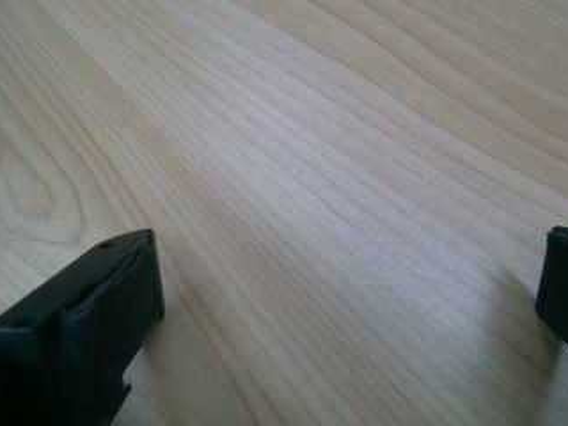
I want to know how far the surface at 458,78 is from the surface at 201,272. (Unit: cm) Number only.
10.4
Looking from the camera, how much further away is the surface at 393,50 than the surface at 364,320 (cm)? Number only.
4.1
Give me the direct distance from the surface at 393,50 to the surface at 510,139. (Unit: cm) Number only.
5.1
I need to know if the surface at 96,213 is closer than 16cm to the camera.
yes
